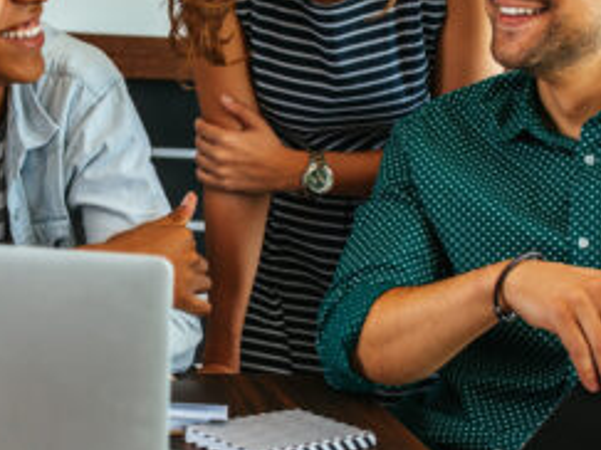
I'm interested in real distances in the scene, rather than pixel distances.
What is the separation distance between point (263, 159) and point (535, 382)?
0.58m

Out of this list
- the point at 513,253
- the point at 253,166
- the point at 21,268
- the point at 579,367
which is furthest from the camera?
the point at 253,166

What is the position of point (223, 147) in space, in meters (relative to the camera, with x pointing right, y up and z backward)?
(-0.12, 0.12, -2.05)

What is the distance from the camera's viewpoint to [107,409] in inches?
39.7

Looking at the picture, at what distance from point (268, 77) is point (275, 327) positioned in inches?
15.8

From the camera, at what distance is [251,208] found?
2.15 metres

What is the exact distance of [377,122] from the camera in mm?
2094

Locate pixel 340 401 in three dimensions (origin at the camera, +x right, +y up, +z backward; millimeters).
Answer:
(44, -203, -1558)

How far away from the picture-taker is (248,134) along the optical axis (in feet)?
6.75

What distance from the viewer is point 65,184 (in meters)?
2.03

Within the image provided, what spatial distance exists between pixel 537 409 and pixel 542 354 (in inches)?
2.6

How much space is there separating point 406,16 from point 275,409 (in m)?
0.76

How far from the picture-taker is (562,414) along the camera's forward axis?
1330mm

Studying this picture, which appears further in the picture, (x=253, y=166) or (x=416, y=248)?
(x=253, y=166)

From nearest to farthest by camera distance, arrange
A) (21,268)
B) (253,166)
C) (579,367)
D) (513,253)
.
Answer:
(21,268), (579,367), (513,253), (253,166)

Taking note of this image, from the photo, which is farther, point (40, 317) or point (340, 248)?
point (340, 248)

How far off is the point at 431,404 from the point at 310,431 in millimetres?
377

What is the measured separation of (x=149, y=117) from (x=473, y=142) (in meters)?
1.63

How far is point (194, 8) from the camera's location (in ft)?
6.82

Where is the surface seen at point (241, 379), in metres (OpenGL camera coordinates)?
(-0.07, -0.19, -1.63)

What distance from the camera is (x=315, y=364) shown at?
84.6 inches

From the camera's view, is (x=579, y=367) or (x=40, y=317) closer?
(x=40, y=317)

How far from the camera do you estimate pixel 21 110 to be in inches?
79.1
